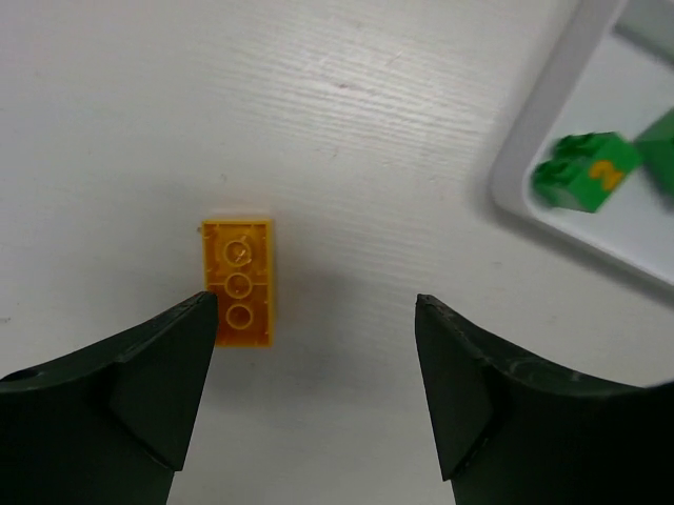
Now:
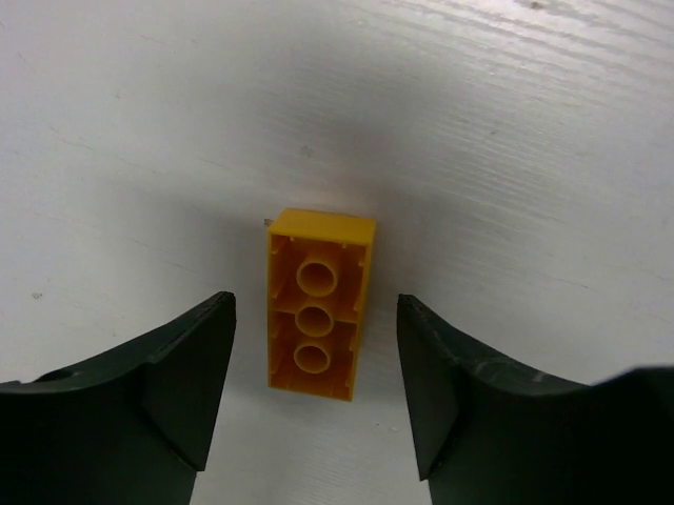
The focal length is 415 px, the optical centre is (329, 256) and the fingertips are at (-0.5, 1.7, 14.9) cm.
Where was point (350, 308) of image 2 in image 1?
[261, 273]
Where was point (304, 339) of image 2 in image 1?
[233, 301]
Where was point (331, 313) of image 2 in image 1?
[249, 278]
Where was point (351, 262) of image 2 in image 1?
[258, 240]
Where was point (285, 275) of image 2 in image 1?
[216, 256]
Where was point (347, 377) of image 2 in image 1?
[266, 326]
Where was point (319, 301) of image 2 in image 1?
[240, 270]
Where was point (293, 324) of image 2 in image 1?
[224, 291]
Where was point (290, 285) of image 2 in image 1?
[219, 263]
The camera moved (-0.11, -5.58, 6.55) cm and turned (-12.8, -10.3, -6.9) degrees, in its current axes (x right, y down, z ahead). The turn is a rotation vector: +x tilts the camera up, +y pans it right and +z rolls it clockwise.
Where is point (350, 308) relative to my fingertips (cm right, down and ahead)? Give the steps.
In image 1: (261, 273)
Lens distortion: small
Without the rotation = (261, 273) rotated by (12.8, 10.3, 6.9) degrees = (340, 176)
Shift in y = 176 - 308 = -132 px
Pixels from centre = 176 - 256 = -80 px
Depth = (focal length * move down - pixels from centre * move ahead) / shift = (415 * (-5.58) - (-80) * 6.55) / (-132) = (-2315.7 - (-524)) / (-132) = -1791.7 / (-132) = 13.6 cm
Right of the camera = (x - centre x) * depth / focal length = (350 - 329) * 13.6 / 415 = 0.7 cm
Down from the camera = (y - centre y) * depth / focal length = (308 - 256) * 13.6 / 415 = 1.7 cm
Offset = (right, down, depth) - fingertips = (0.7, 1.7, 13.6) - (-0.5, 1.7, 14.9) = (1.2, 0.0, -1.3) cm
Between the fingers? maybe
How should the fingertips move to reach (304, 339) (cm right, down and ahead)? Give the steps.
In image 1: (233, 301)
Lens distortion: small
Without the rotation = (233, 301) rotated by (12.8, 10.3, 6.9) degrees = (310, 201)
Shift in y = 201 - 339 = -138 px
Pixels from centre = 201 - 256 = -55 px
Depth = (focal length * move down - pixels from centre * move ahead) / shift = (415 * (-5.58) - (-55) * 6.55) / (-138) = (-2315.7 - (-360.25)) / (-138) = -1955.45 / (-138) = 14.2 cm
Right of the camera = (x - centre x) * depth / focal length = (304 - 329) * 14.2 / 415 = -0.9 cm
Down from the camera = (y - centre y) * depth / focal length = (339 - 256) * 14.2 / 415 = 2.8 cm
Offset = (right, down, depth) - fingertips = (-0.9, 2.8, 14.2) - (-0.5, 1.7, 14.9) = (-0.4, 1.1, -0.7) cm
Between the fingers? yes
